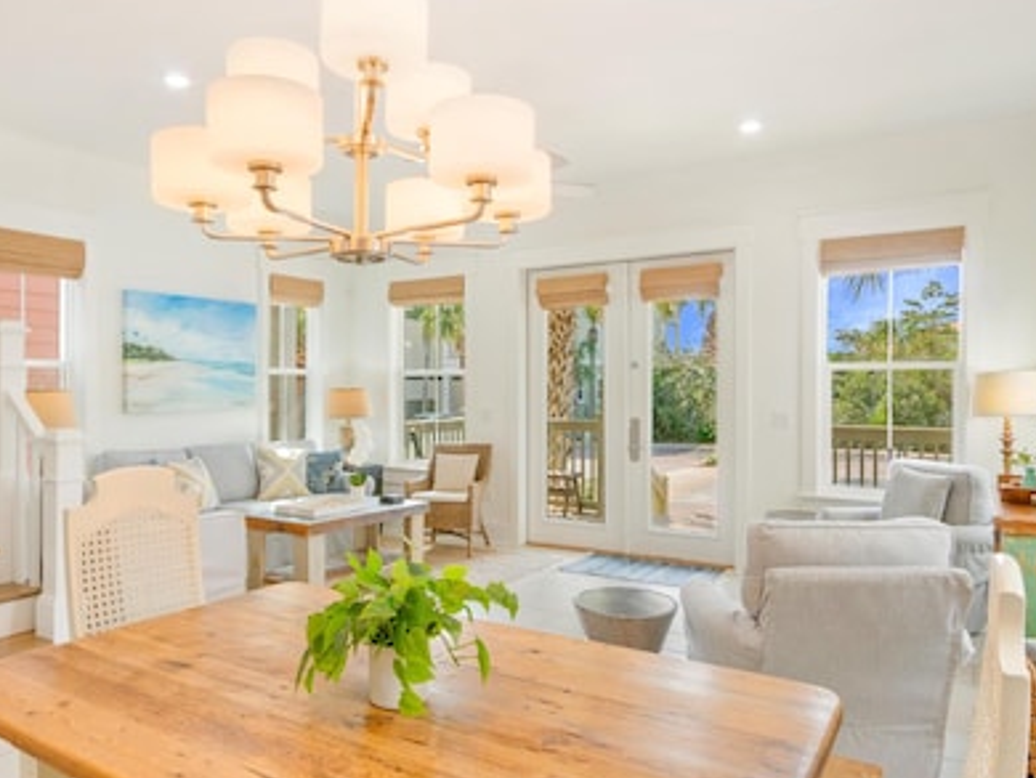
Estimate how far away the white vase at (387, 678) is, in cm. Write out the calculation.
Edges: (384, 647), (384, 710)
Actual size ~ 11.5 cm
Size in pixels = 710 - 647 = 63 px
Focal length ~ 790 px
Depth = focal length * actual size / size in pixels = 790 * 11.5 / 63 = 144.2 cm
